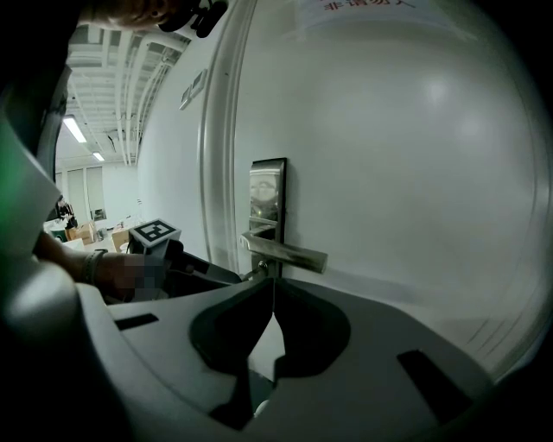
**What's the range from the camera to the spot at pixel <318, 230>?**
18.0 centimetres

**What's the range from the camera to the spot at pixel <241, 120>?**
22.5 centimetres

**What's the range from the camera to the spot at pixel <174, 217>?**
53.6 centimetres

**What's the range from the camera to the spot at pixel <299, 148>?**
17.5 centimetres

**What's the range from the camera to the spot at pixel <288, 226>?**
20.7 centimetres

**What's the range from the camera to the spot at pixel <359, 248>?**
15.1 centimetres

